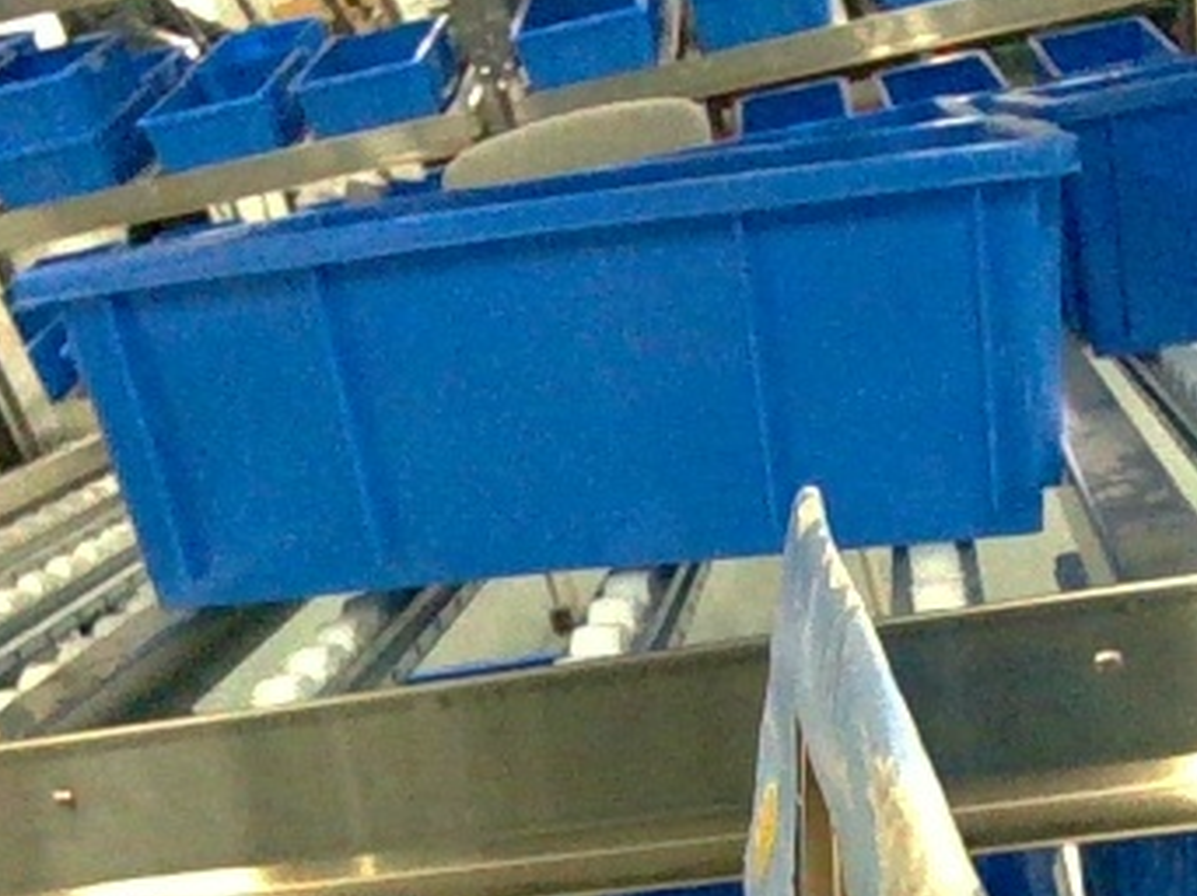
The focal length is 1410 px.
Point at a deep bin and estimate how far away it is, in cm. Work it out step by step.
Position in the image: (327, 425)
Endpoints: (99, 407), (1058, 319)
Span in pixels = sqrt((1058 - 99)^2 + (407 - 319)^2) = 963 px
Real span: about 44.3 cm
Depth = focal length * real span / span in pixels = 1410 * 44.3 / 963 = 64.9 cm
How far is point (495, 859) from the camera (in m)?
0.565
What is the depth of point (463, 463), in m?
0.658
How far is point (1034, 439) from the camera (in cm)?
62.4
